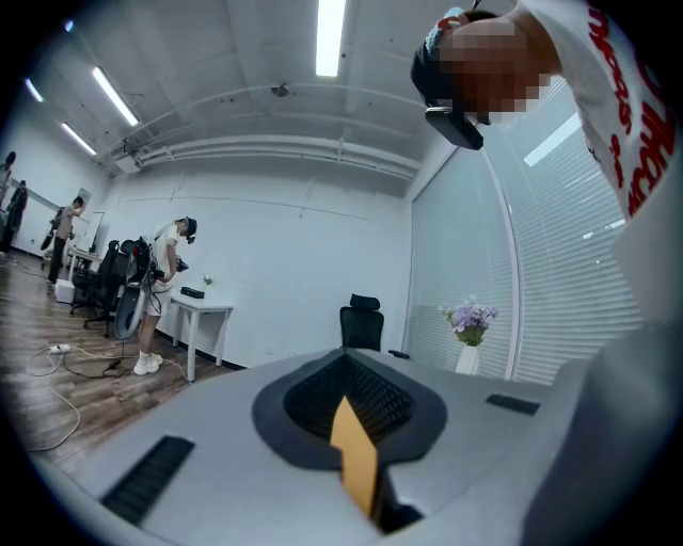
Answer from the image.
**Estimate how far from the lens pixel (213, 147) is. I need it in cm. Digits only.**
150.5

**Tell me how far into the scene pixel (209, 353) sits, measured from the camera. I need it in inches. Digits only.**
57.7

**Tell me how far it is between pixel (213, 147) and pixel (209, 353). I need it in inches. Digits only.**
105.9

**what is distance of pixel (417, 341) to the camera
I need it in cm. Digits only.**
121.7

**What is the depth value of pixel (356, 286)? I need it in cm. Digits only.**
176.9

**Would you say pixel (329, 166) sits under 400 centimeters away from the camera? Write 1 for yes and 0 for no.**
1

